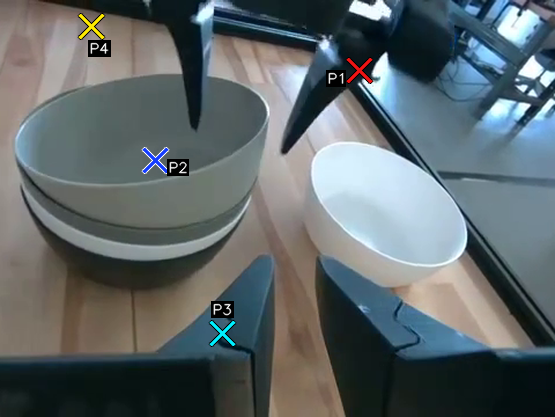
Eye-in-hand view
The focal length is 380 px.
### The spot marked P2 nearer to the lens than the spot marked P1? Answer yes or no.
No

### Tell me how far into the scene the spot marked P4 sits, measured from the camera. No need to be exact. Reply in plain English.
Looks like 530mm.

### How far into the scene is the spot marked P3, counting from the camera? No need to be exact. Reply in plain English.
63mm or so.

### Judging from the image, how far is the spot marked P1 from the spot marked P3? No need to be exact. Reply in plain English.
Approximately 194mm.

